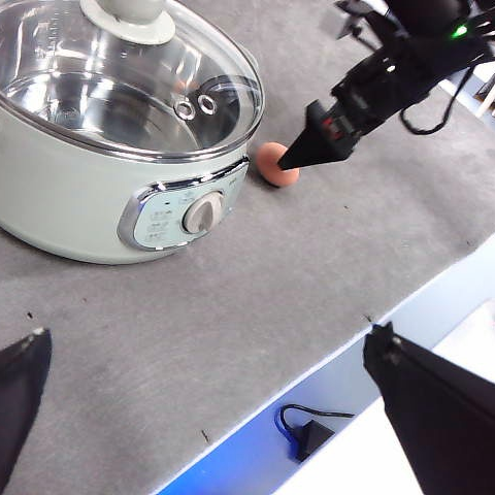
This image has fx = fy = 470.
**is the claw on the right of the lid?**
yep

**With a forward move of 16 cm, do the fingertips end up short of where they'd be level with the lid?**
yep

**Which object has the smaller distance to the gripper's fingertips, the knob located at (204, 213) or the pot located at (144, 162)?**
the pot

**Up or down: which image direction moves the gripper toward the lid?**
up

